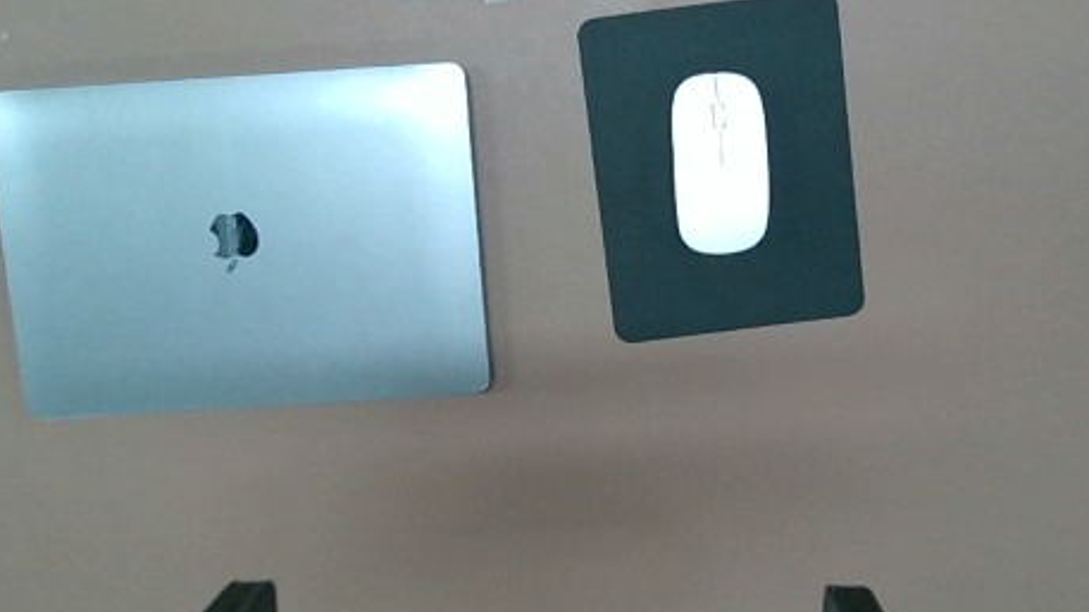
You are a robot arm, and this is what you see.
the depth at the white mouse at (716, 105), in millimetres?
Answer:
584 mm.
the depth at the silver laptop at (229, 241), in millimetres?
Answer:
586 mm.
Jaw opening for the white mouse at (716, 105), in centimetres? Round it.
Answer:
6 cm.
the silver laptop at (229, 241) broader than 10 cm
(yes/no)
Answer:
Yes.
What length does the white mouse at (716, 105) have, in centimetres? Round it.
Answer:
11 cm.
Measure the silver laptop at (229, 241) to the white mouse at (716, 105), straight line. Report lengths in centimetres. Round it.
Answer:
32 cm.
